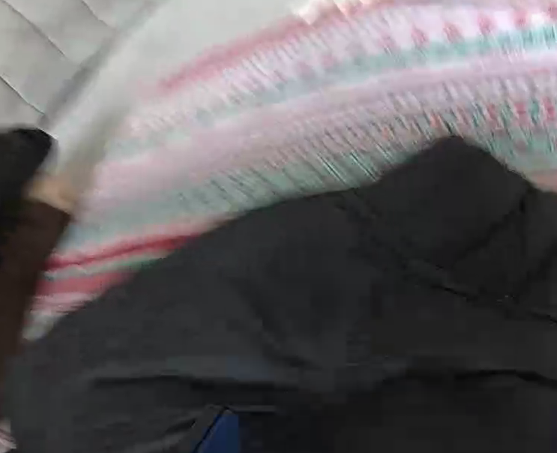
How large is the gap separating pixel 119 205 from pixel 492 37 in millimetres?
385

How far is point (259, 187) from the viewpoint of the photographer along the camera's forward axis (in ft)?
1.170

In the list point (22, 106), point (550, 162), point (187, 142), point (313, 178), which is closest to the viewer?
point (550, 162)

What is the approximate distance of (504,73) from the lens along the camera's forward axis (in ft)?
0.932

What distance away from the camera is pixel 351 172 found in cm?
31.0

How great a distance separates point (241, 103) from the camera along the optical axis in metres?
0.452

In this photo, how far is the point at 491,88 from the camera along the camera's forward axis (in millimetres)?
283

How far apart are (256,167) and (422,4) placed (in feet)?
0.682

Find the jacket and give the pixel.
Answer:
(377, 311)

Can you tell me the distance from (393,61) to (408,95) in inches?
2.04

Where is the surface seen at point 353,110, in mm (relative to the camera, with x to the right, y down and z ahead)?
(54, -89, 348)

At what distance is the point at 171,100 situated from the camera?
22.17 inches

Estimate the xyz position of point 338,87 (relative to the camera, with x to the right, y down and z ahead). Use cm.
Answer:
(4.6, -11.7, 37.9)

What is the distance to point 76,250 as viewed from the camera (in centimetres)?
48.5

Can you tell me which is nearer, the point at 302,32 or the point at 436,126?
the point at 436,126

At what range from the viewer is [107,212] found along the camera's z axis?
485 mm

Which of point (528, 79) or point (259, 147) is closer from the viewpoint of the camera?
point (528, 79)

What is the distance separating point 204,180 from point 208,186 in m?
0.011
